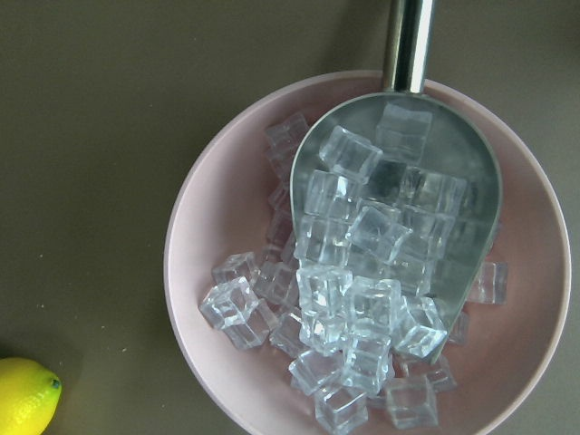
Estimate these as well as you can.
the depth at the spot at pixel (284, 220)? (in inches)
10.9 inches or so.

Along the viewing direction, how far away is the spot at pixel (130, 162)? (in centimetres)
Estimated at 31.8 centimetres.

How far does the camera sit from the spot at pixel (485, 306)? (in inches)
Close to 10.0 inches.

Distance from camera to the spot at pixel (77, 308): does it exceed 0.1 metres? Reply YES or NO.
YES

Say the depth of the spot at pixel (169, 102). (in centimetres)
I'd say 31.4 centimetres.

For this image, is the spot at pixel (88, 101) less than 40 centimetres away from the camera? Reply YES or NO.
YES

